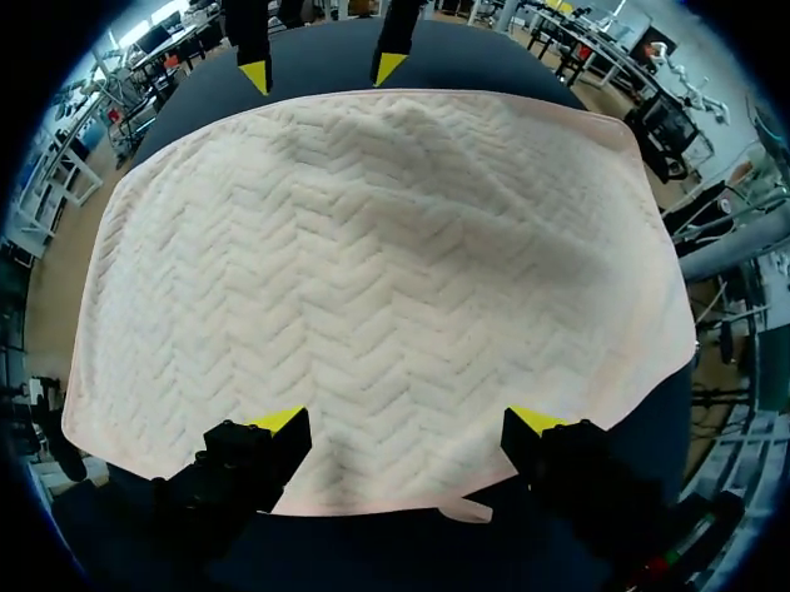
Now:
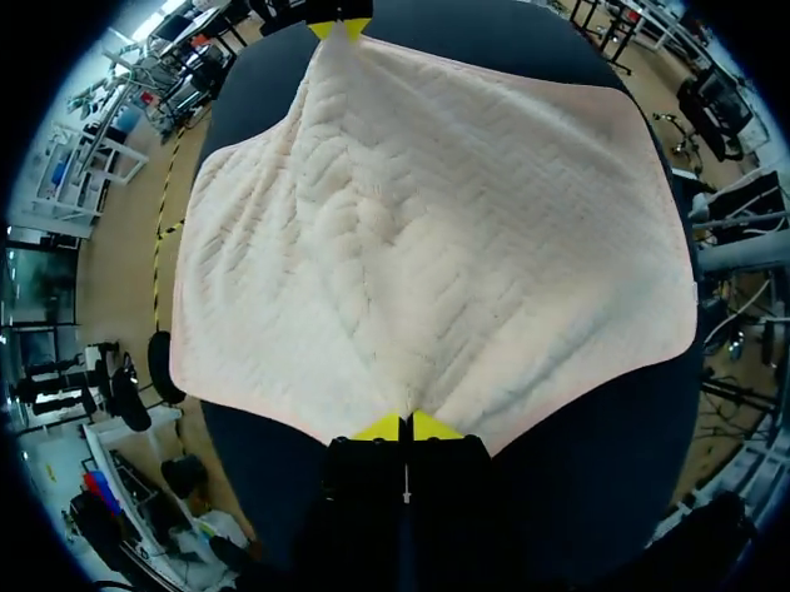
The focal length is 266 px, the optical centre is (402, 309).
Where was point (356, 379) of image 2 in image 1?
hidden
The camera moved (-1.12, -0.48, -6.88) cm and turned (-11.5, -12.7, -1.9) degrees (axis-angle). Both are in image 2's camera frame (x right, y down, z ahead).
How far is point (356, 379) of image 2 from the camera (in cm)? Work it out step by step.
Match in image 1: hidden, so can't triangulate
Estimated depth ≈ 18.1 cm
